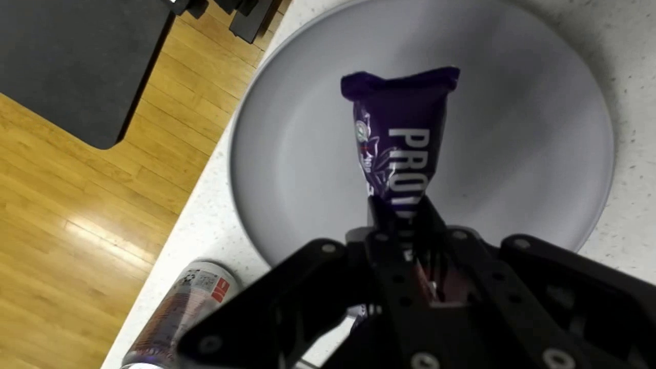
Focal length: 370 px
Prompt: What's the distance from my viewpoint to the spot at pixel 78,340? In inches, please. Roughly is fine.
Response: 71

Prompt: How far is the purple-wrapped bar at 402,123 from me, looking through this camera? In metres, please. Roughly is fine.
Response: 0.13

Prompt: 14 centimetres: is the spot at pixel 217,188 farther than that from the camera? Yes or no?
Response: Yes.

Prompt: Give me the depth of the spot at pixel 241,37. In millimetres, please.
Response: 1014

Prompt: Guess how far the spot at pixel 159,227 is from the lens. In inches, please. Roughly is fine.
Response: 57

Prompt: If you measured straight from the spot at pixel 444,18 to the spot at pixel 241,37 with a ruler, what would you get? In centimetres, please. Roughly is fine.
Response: 90

